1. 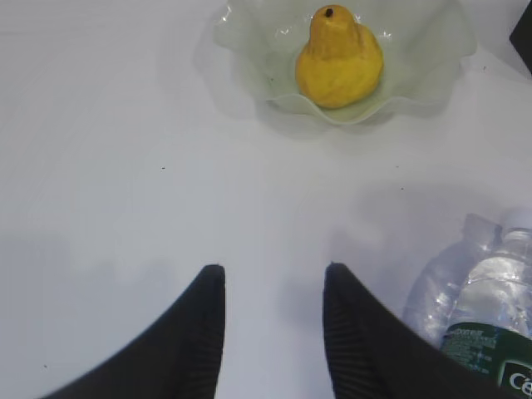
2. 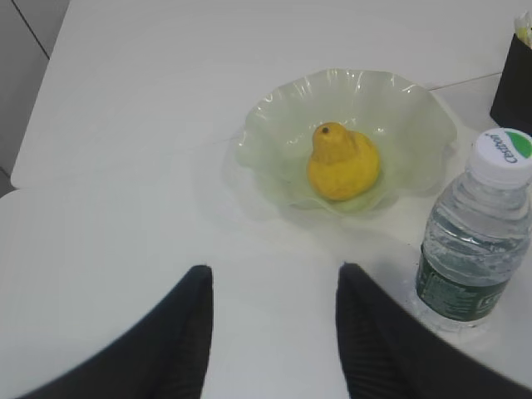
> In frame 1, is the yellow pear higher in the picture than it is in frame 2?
Yes
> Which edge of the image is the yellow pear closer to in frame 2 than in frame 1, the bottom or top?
Bottom
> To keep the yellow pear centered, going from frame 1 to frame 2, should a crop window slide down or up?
Down
